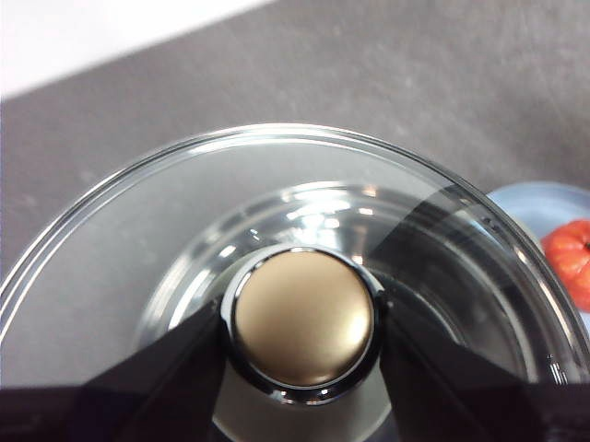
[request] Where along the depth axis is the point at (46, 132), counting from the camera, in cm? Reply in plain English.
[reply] The estimated depth of the point at (46, 132) from the camera is 55 centimetres.
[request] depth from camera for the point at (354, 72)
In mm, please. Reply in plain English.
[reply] In this image, the depth of the point at (354, 72) is roughly 582 millimetres.
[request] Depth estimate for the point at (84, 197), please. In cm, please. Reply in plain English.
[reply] In this image, the depth of the point at (84, 197) is roughly 18 centimetres.
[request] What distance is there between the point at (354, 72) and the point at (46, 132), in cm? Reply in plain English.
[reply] A straight line from the point at (354, 72) to the point at (46, 132) would be 42 centimetres long.
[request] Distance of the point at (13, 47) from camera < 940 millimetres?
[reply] Yes
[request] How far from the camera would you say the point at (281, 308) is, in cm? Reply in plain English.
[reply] The point at (281, 308) has a depth from the camera of 12 centimetres.
